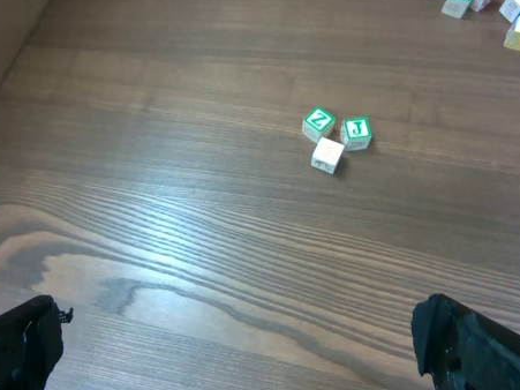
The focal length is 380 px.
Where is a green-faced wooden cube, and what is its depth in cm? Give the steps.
Pixel: (355, 134)
Endpoints: (340, 134), (371, 134)
Size in pixels = 371 - 340 = 31 px
Physical size ≈ 3.7 cm
Depth = focal length × physical size / size in pixels = 380 × 3.7 / 31 = 45.4 cm
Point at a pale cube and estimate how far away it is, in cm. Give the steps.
Pixel: (328, 152)
Endpoints: (321, 168), (333, 141)
Size in pixels = √((333 - 321)² + (168 - 141)²) = 30 px
Physical size ≈ 3.6 cm
Depth = focal length × physical size / size in pixels = 380 × 3.6 / 30 = 45.6 cm
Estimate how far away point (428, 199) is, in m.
0.448
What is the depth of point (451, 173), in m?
0.457
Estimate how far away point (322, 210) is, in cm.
45.6
